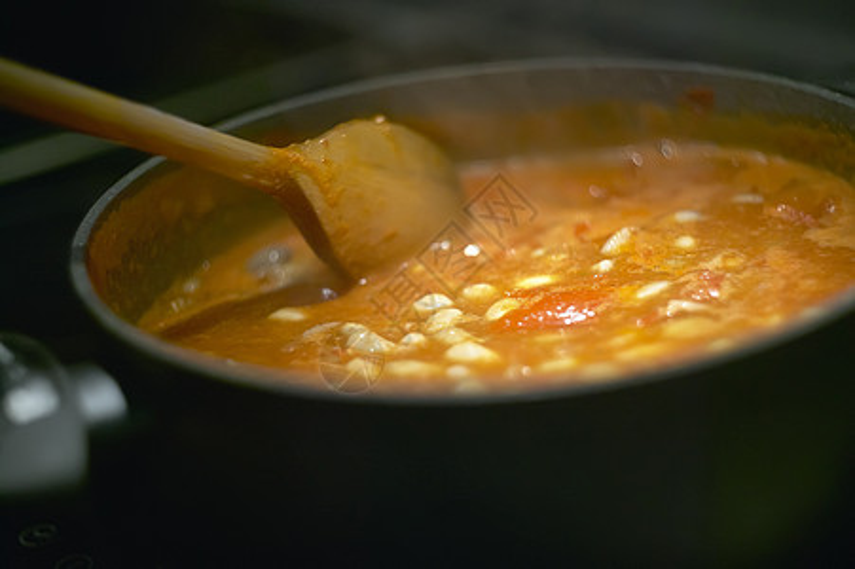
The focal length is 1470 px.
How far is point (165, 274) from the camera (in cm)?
43.7
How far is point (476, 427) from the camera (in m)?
0.287
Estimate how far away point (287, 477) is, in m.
0.306
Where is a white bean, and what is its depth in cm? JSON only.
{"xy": [471, 353], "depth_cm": 35.8}
